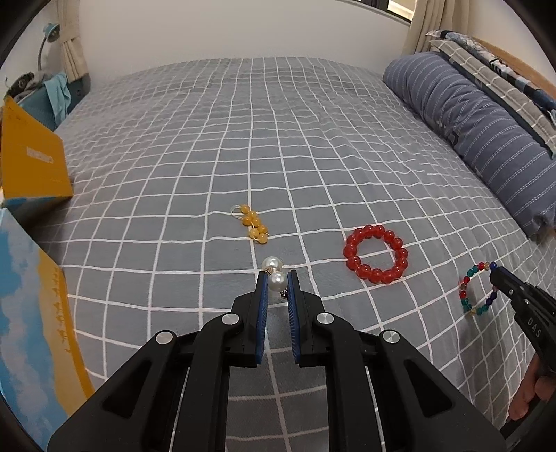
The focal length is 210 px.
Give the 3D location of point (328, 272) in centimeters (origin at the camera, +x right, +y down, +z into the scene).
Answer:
(4.9, 4.1, 19.2)

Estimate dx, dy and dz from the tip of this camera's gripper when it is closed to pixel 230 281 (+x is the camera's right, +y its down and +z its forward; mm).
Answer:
(-40, 12, 50)

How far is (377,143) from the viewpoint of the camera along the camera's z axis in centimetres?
40.1

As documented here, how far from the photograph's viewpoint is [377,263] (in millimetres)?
204

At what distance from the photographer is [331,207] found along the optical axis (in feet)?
0.825

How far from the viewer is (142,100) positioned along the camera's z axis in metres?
0.530

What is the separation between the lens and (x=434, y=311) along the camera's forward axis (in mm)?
166

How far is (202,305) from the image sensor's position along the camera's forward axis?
0.164 metres

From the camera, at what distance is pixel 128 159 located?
307mm

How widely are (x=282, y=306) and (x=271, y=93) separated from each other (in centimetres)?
59.8

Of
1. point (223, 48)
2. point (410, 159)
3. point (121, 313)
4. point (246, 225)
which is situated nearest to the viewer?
point (121, 313)

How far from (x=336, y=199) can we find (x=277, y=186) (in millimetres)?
77

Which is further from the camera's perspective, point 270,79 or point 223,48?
point 223,48

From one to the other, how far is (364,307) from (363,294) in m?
0.013

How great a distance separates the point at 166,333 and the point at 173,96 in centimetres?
70.7

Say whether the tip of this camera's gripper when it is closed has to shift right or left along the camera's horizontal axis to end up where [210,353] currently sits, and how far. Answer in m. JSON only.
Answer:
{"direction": "left", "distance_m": 0.020}

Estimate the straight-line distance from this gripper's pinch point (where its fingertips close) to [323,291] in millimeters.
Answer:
67

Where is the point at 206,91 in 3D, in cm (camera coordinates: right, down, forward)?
(-21.7, -42.5, 54.3)

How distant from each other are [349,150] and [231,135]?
22.0 cm

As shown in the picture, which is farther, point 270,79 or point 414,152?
point 270,79

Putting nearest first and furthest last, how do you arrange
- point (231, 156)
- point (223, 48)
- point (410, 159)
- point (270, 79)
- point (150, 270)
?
point (150, 270)
point (231, 156)
point (410, 159)
point (270, 79)
point (223, 48)

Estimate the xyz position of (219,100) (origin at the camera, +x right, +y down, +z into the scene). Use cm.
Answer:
(-15.6, -34.8, 49.4)

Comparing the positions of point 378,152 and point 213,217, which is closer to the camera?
point 213,217

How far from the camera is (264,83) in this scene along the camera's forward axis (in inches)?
23.42

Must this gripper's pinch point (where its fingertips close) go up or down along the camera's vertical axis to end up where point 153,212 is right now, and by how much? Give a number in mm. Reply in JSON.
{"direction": "up", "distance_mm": 53}

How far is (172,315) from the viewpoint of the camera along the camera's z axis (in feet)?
0.506

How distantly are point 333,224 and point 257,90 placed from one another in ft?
1.783
